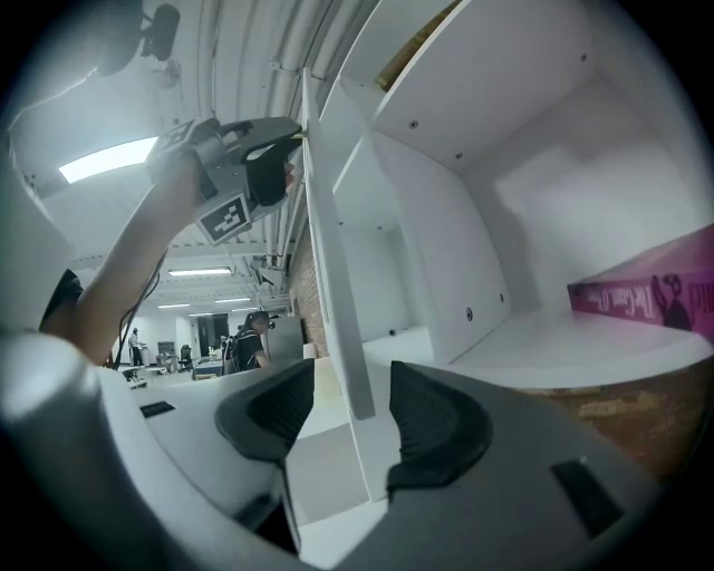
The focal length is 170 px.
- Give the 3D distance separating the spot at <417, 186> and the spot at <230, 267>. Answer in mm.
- ~3745 millimeters.
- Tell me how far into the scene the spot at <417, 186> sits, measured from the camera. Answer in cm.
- ~18.7 centimeters.
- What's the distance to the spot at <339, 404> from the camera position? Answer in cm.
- ~104.2 centimeters.
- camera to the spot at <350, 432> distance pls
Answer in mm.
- ~800 millimeters.
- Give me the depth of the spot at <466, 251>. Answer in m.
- ~0.198 meters.
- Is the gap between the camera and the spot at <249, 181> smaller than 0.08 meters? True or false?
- False.
